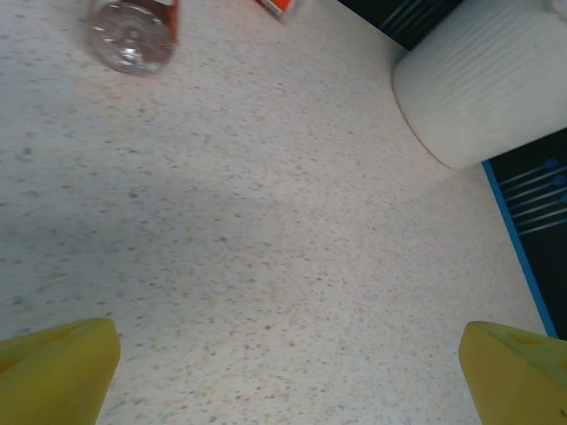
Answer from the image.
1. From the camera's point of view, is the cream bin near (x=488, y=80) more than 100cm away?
No.
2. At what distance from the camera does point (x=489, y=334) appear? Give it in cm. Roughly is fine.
8
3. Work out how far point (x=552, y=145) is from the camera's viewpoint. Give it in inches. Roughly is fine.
26
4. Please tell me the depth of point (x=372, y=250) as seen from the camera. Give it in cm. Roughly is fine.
37
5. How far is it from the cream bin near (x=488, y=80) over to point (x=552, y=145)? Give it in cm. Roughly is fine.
32
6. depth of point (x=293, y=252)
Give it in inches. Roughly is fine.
12
